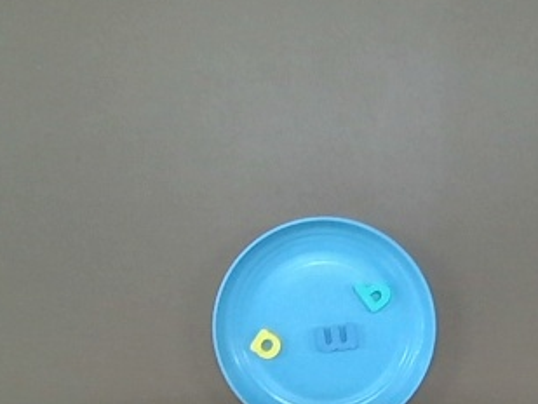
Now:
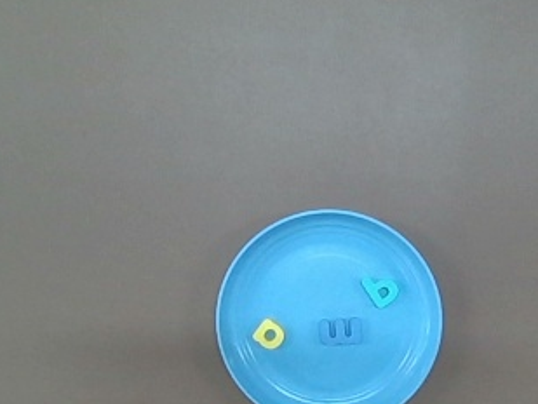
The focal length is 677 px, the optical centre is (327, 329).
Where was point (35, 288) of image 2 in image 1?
[34, 311]
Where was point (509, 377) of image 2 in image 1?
[506, 374]
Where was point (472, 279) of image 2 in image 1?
[463, 279]
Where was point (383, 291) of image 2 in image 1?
[376, 295]
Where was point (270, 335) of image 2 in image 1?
[267, 345]
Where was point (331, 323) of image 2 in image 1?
[326, 329]
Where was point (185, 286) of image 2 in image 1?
[181, 301]
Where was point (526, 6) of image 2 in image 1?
[496, 12]
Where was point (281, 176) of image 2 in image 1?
[269, 189]
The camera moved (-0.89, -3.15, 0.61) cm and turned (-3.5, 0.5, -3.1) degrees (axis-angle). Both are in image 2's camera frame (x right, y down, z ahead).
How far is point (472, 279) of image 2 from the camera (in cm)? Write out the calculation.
Same point in image 1: (463, 279)
Lens distortion: small
Without the rotation = (463, 279) rotated by (3.5, -0.5, 3.1) degrees = (461, 245)
Shift in y = 245 - 279 = -34 px
Pixels from centre = 245 - 329 = -84 px
Depth = (focal length * move down - pixels from centre * move ahead) / shift = (677 * (-3.15) - (-84) * 0.61) / (-34) = (-2132.55 - (-51.24)) / (-34) = -2081.31 / (-34) = 61.2 cm
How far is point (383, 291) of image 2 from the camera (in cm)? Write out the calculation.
Same point in image 1: (376, 295)
Lens distortion: small
Without the rotation = (376, 295) rotated by (3.5, -0.5, 3.1) degrees = (373, 256)
Shift in y = 256 - 291 = -35 px
Pixels from centre = 256 - 329 = -73 px
Depth = (focal length * move down - pixels from centre * move ahead) / shift = (677 * (-3.15) - (-73) * 0.61) / (-35) = (-2132.55 - (-44.53)) / (-35) = -2088.02 / (-35) = 59.7 cm
